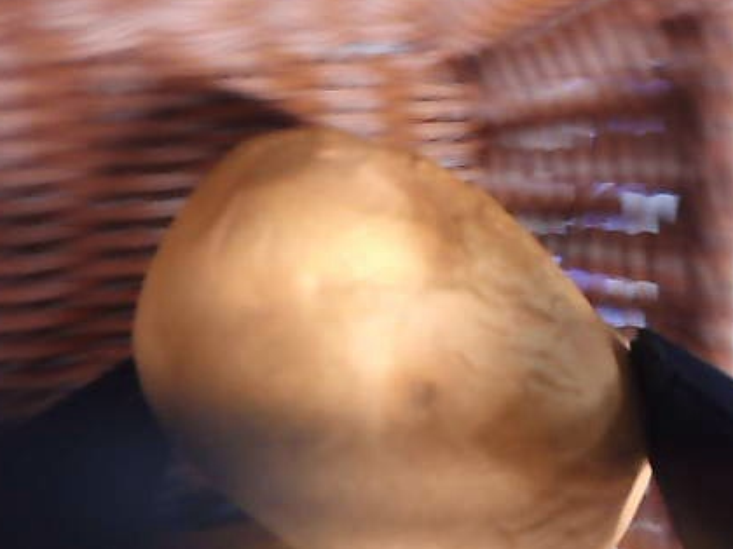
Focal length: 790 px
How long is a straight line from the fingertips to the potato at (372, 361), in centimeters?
3.2 centimeters
